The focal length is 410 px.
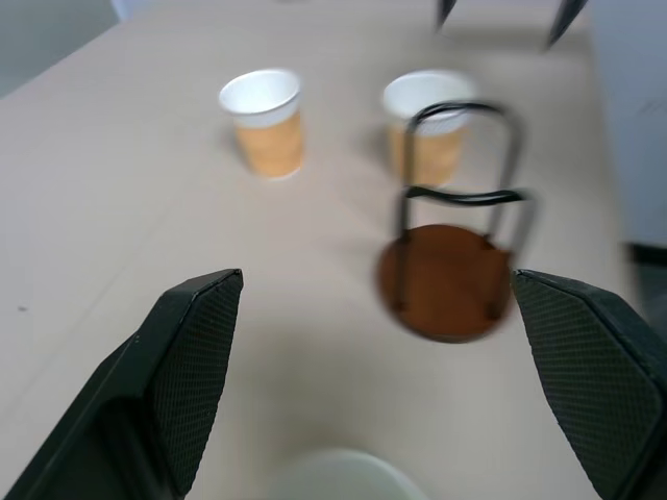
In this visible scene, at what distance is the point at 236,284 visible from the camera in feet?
0.327

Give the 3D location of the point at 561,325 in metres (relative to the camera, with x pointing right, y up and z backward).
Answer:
(0.046, -0.015, -0.082)

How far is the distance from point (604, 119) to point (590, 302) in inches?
16.84

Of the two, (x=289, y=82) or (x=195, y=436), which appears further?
(x=289, y=82)

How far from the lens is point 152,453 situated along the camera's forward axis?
0.062m

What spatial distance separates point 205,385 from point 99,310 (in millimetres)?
311

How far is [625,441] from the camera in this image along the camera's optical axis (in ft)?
0.207

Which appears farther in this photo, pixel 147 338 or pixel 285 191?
pixel 285 191

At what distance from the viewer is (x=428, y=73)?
0.350 metres

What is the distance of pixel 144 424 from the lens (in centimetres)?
5.9

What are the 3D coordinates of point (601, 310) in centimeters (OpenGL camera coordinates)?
(4.7, -1.0, -7.1)

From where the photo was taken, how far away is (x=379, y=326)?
296 millimetres

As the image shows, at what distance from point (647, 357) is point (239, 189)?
0.388 metres

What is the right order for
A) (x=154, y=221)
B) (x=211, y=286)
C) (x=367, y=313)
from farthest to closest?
(x=154, y=221) > (x=367, y=313) > (x=211, y=286)

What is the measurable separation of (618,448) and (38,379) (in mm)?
364

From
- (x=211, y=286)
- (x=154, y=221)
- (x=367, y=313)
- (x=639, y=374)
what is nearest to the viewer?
(x=639, y=374)

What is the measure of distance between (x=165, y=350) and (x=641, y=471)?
75 mm

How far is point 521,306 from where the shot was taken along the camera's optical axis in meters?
0.100

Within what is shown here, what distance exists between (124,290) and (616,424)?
36.0 centimetres

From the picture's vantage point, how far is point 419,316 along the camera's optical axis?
11.33 inches

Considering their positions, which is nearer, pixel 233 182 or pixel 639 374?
pixel 639 374

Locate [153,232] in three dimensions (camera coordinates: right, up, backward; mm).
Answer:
(-170, 18, -387)

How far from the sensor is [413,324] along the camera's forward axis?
0.934ft
